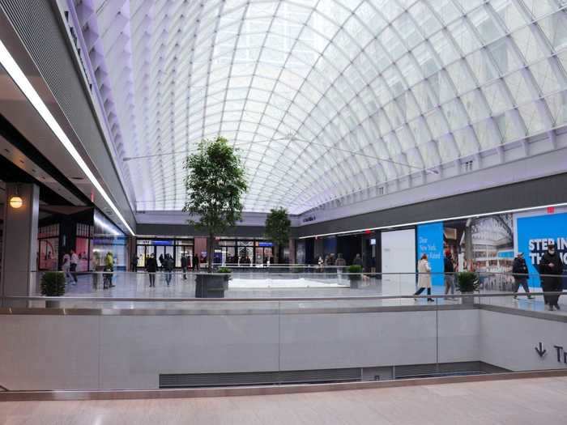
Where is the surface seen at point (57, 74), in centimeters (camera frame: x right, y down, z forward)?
(-402, -247, 925)

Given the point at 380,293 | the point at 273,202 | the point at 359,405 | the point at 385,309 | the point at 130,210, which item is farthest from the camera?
the point at 273,202

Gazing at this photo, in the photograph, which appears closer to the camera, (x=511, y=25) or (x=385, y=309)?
(x=385, y=309)

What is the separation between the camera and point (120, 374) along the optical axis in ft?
25.1

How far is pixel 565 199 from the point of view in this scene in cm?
2312

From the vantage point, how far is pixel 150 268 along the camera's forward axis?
31594mm

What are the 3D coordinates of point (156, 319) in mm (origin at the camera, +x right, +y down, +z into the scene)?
(-2075, 1750, 8500)

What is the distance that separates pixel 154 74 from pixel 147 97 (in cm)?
170

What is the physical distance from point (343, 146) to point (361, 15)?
15.5m

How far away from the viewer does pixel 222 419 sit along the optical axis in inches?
224

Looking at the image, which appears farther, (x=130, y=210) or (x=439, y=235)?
(x=130, y=210)

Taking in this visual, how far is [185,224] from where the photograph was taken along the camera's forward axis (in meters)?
68.2

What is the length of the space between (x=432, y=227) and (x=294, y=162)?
25244mm

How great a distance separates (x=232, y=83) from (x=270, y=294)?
26377 millimetres

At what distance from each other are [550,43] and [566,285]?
506 inches

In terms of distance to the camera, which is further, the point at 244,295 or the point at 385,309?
the point at 244,295

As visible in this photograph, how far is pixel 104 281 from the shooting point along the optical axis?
1720 cm

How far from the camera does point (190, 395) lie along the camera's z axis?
6.47 meters

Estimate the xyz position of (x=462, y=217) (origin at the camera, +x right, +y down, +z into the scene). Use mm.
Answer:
(10806, 294, 31422)

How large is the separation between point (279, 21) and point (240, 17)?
2914 mm

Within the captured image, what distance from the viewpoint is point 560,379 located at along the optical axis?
25.7ft

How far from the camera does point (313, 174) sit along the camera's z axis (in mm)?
57625

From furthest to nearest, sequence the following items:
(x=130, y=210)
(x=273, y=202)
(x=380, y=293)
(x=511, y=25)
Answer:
(x=273, y=202)
(x=130, y=210)
(x=511, y=25)
(x=380, y=293)
